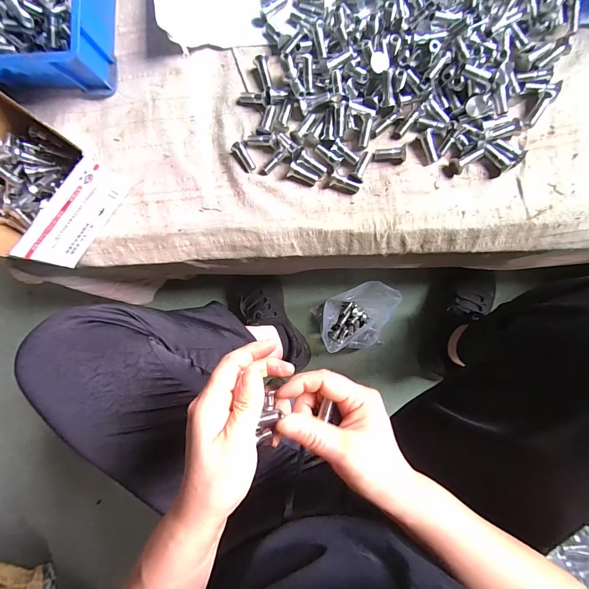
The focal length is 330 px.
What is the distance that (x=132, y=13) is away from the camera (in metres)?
0.417

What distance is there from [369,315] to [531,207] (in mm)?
335

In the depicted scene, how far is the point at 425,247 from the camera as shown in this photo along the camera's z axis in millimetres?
395

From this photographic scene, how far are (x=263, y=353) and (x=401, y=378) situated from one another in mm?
471

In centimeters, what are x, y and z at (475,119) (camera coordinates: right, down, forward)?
(20.3, -19.7, 36.5)

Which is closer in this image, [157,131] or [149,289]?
[157,131]

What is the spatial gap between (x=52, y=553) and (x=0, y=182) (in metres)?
0.803

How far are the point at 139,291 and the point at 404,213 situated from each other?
1.677 feet

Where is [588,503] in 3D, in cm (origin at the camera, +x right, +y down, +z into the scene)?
(23.9, 16.9, 26.4)

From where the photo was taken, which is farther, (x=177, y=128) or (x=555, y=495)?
(x=177, y=128)

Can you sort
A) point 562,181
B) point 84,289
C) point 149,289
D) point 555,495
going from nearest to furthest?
point 555,495, point 562,181, point 84,289, point 149,289

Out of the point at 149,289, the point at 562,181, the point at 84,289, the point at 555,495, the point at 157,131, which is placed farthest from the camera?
the point at 149,289

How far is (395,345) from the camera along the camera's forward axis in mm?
668

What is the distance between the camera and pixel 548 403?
0.876 feet

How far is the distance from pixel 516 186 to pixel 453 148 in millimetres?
81

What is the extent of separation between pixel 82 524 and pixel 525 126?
1072 mm

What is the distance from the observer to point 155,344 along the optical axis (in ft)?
1.210

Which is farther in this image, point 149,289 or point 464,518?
point 149,289

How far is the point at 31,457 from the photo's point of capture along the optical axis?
74.4cm

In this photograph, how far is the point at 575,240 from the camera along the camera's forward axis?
1.242 ft

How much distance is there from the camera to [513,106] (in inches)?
14.28

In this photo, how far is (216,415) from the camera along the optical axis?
23.0cm

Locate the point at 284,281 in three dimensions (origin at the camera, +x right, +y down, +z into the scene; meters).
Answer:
(-0.022, -0.027, 0.676)
